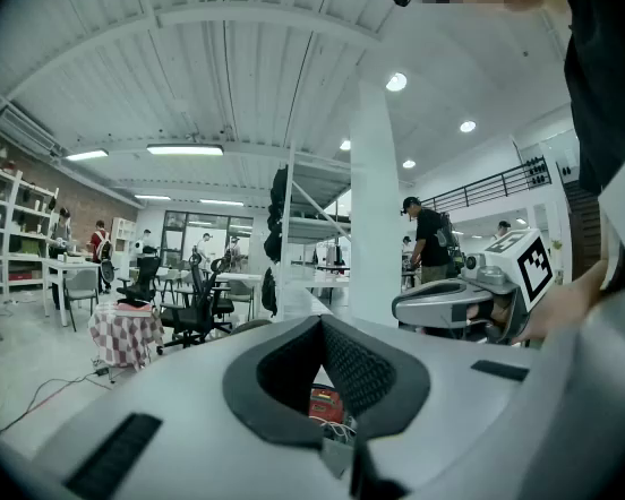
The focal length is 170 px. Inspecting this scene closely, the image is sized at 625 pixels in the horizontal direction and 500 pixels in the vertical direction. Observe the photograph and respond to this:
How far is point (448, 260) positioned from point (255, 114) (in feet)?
9.352

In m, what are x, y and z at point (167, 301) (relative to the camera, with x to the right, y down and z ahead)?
(-2.521, 0.946, 2.440)

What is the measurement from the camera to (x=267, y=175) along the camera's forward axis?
320.5 centimetres

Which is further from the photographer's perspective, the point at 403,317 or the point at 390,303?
the point at 390,303

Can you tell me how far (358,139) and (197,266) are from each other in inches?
84.21

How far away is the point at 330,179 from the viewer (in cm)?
137.3

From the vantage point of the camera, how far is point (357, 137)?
3.603 ft

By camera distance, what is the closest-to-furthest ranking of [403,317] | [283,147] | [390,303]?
1. [403,317]
2. [390,303]
3. [283,147]

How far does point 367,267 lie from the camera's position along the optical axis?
957 mm

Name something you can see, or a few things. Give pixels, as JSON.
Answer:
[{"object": "red vacuum", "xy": [325, 403]}]

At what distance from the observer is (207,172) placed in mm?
2890

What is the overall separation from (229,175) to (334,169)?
9.234ft

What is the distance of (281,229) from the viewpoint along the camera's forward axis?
3.516 feet

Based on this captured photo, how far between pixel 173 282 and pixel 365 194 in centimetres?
316.1

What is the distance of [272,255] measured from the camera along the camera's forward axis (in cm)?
107.5

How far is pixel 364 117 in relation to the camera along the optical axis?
0.991 m

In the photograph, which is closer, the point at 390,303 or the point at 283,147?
the point at 390,303

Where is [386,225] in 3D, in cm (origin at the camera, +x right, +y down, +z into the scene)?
(44.5, -14.2, 97.1)
